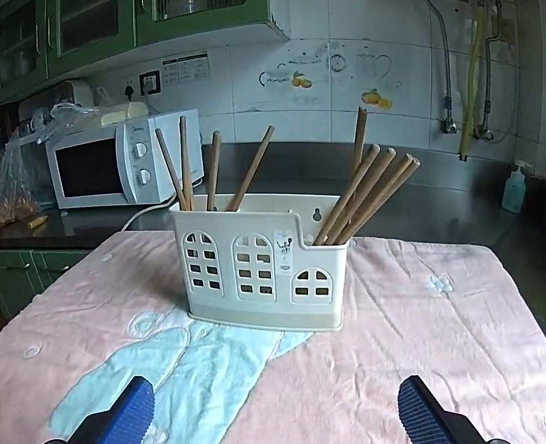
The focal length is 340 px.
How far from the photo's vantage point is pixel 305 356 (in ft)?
1.11

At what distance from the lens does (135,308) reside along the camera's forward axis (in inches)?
17.02

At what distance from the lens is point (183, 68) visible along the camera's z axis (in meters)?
1.10

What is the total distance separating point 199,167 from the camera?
112.8cm

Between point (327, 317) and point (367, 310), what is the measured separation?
0.226ft

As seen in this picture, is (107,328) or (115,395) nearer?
(115,395)

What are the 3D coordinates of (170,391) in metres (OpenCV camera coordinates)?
(-0.105, 0.165, 0.296)

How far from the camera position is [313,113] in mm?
1090

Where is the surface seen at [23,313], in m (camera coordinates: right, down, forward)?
(-0.409, 0.127, 0.427)

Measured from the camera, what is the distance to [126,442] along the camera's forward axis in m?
0.08

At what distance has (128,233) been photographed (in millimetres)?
707

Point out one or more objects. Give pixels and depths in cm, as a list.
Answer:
- pink towel (412,333): 35.9 cm
- holder (261,273): 36.1 cm

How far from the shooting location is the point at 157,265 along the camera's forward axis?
1.801ft

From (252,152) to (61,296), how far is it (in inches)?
32.52

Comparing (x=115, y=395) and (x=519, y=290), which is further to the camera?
(x=519, y=290)

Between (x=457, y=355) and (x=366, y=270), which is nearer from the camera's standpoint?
(x=457, y=355)

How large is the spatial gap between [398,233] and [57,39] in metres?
1.14

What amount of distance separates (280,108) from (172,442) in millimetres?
1046
